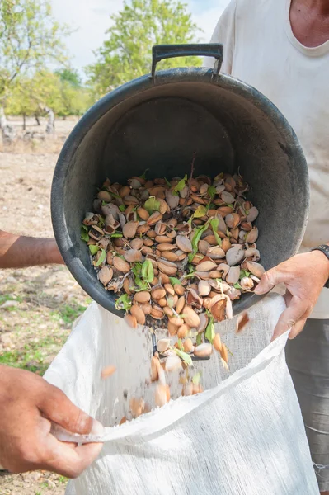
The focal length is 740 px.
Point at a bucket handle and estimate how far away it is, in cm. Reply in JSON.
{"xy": [186, 53], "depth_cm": 123.1}
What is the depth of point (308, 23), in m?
1.526
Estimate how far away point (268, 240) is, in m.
1.467
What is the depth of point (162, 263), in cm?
144.9
